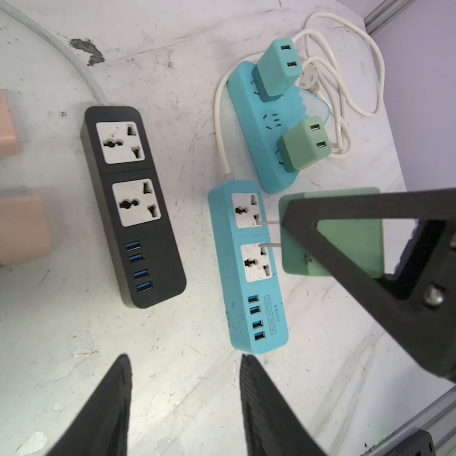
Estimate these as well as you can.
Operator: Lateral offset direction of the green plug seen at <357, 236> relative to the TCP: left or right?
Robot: Right
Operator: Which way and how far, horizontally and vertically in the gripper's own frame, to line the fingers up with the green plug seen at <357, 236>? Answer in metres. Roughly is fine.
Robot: Right: 0.08 metres, then up: 0.03 metres
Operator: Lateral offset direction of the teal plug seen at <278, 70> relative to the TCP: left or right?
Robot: Right
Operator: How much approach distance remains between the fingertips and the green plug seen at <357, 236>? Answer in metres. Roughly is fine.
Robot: 0.04 metres
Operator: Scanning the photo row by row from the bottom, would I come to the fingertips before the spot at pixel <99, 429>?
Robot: No
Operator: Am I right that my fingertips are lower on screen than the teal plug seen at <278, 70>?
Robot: Yes
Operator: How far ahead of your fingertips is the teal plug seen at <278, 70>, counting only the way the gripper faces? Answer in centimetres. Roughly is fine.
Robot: 25 centimetres
